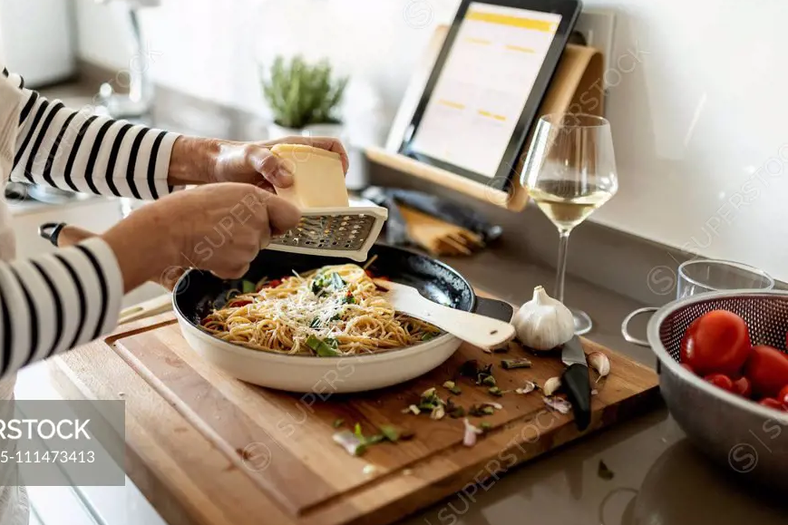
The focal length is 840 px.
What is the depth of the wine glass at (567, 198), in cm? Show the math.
Opposite edges: (610, 131), (553, 294)
Physical span across the view ~ 22.0 cm
Apparent span = sqrt((610 - 553)**2 + (294 - 131)**2) = 173 px
Distance = focal length * physical span / apparent span = 840 * 22.0 / 173 = 106.8 cm
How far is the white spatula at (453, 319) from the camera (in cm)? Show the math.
Opposite edges: (375, 281), (514, 333)
Physical span across the view ~ 16.4 cm
Apparent span = sqrt((514 - 375)**2 + (333 - 281)**2) = 148 px
Distance = focal length * physical span / apparent span = 840 * 16.4 / 148 = 93.1 cm
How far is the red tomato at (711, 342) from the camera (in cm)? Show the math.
Opposite edges: (680, 343), (750, 342)
Physical span across the view ~ 7.0 cm
Apparent span = sqrt((750 - 680)**2 + (343 - 342)**2) = 70 px
Distance = focal length * physical span / apparent span = 840 * 7.0 / 70 = 84.0 cm
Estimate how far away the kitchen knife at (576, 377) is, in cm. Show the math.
Opposite edges: (569, 339), (584, 430)
Physical span across the view ~ 10.0 cm
Apparent span = sqrt((584 - 569)**2 + (430 - 339)**2) = 92 px
Distance = focal length * physical span / apparent span = 840 * 10.0 / 92 = 91.3 cm
